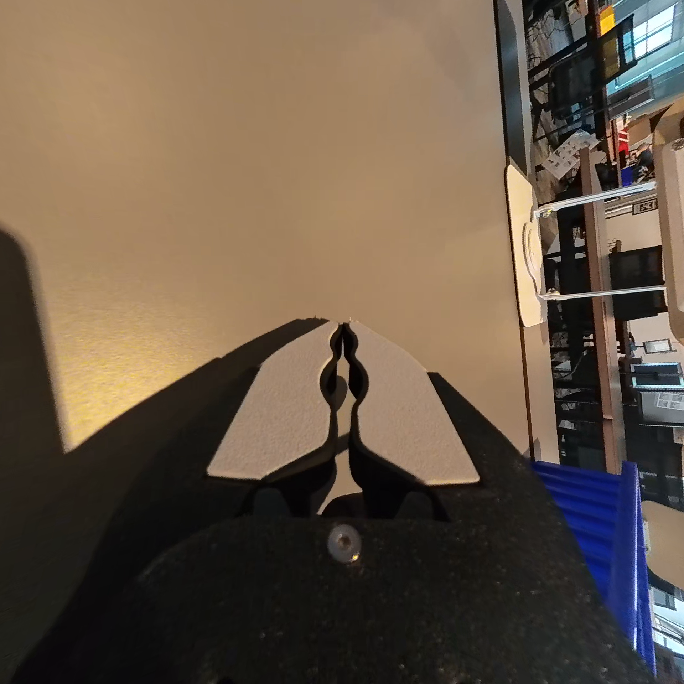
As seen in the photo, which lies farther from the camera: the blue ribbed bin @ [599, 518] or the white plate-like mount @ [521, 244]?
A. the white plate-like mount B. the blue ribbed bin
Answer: A. the white plate-like mount
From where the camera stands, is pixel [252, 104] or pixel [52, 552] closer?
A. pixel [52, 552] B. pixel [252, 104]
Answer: A. pixel [52, 552]
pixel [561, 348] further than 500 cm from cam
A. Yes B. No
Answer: B. No
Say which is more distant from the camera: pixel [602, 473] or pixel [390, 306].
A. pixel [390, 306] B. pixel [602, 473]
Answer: B. pixel [602, 473]
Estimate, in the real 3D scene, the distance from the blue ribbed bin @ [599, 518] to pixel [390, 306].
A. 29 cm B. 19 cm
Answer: A. 29 cm
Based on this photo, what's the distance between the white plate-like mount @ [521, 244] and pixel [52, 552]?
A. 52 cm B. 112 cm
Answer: A. 52 cm
